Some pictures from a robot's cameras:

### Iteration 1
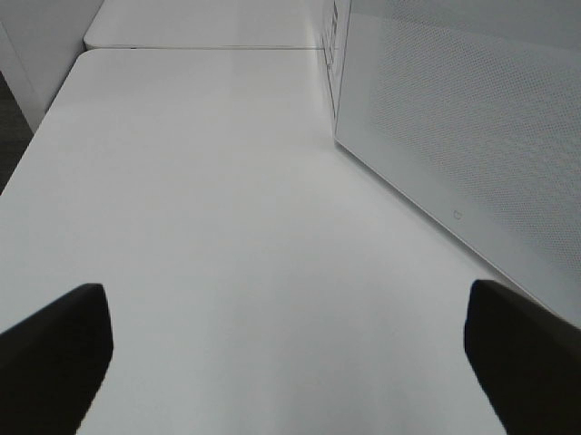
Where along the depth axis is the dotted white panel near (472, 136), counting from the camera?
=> 0.360 m.
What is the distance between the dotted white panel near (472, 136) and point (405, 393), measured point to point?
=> 0.206 m.
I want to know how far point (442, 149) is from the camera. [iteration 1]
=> 0.392 m.

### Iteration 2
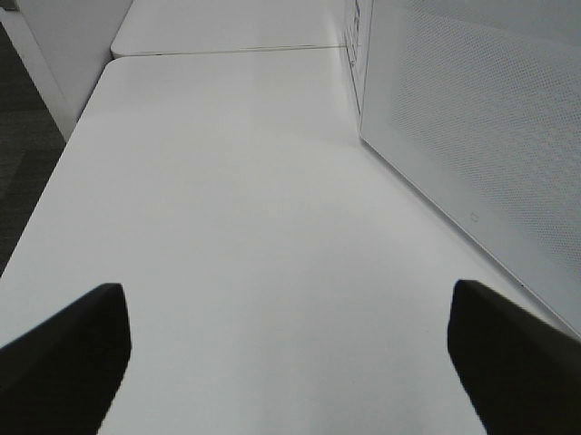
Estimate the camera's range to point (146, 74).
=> 0.646 m.
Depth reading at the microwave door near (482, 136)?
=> 0.353 m.
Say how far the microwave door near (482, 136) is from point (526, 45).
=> 0.081 m.
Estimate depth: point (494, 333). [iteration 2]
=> 0.099 m.
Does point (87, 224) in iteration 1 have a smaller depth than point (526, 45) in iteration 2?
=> No.
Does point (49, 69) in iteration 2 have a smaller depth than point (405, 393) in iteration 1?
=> No.
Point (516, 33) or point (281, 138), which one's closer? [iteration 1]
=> Point (516, 33).
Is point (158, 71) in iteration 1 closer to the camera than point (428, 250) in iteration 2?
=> No.
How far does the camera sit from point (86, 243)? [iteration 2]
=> 0.443 m.
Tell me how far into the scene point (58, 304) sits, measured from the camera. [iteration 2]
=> 0.395 m.
